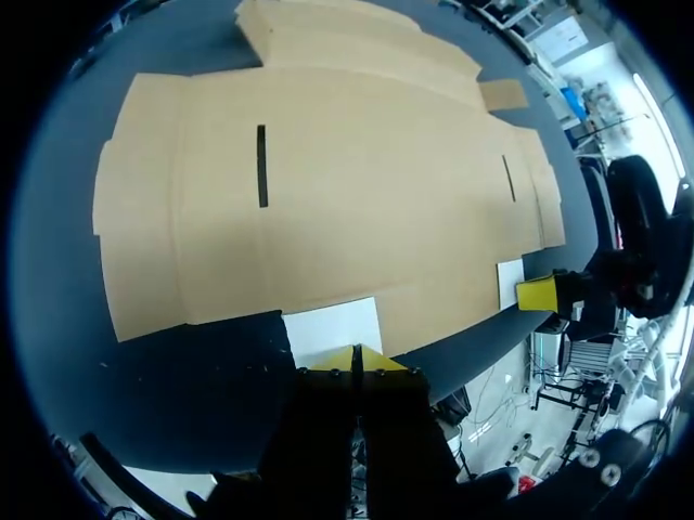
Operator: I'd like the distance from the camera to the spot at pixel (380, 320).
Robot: About 12 cm.
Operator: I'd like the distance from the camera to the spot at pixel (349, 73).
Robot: About 12 cm.
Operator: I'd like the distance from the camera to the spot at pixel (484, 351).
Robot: About 14 cm.
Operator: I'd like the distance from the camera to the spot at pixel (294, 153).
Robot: About 10 cm.
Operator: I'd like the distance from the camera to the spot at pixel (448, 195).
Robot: About 14 cm.
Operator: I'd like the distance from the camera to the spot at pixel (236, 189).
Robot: About 10 cm.
